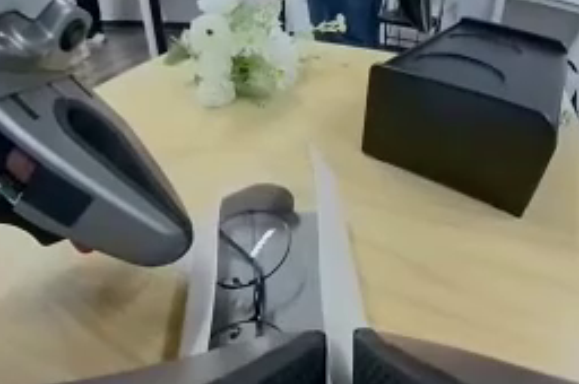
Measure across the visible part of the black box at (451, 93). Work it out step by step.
True size ≈ 13.5 cm
Opposite edges: (378, 63), (556, 136)
Size in the image = √((556 - 378)² + (136 - 63)²) = 192 px
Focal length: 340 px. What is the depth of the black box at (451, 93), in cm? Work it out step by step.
Distance from the camera = focal length · true size / size in the image = 340 · 13.5 / 192 = 23.9 cm
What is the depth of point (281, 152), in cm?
30.4
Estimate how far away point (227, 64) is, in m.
0.36
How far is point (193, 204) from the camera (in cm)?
24.9
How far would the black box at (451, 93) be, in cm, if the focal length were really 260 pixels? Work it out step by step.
Distance from the camera = focal length · true size / size in the image = 260 · 13.5 / 192 = 18.3 cm
